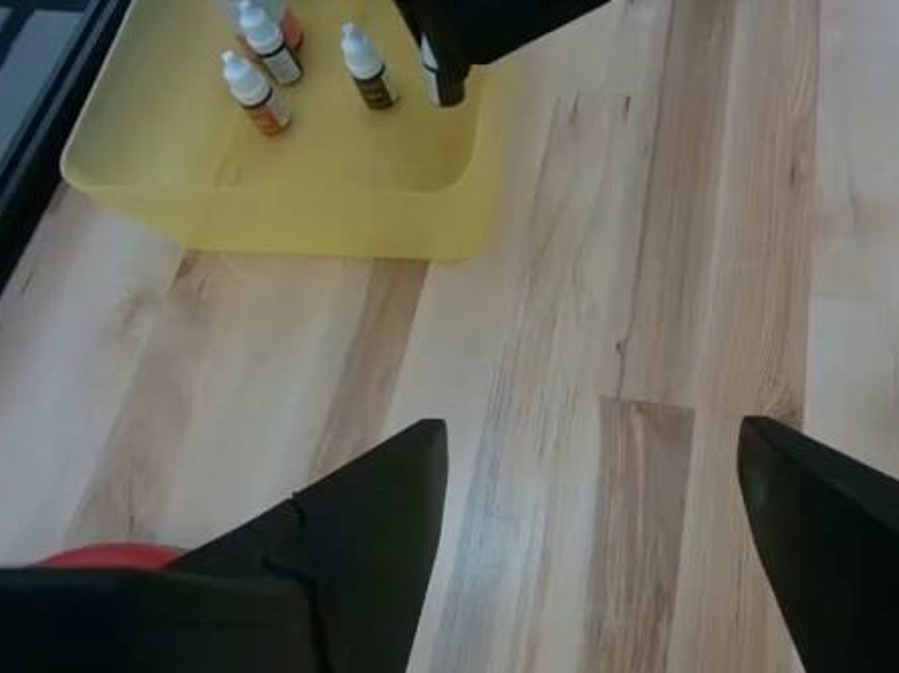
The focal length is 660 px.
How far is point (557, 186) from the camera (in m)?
0.322
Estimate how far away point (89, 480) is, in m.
0.293
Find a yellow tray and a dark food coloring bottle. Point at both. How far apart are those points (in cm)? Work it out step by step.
Yellow tray: at (182, 158), depth ≈ 35.2 cm
Dark food coloring bottle: at (365, 65), depth ≈ 32.3 cm
Difference in the image plane ≈ 11.4 cm
Depth difference = 35.2 − 32.3 = 2.9 cm
Total distance = √(difference in the image plane² + depth difference²) = √(11.4² + 2.9²) = 11.8 cm
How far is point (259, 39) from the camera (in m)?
0.339
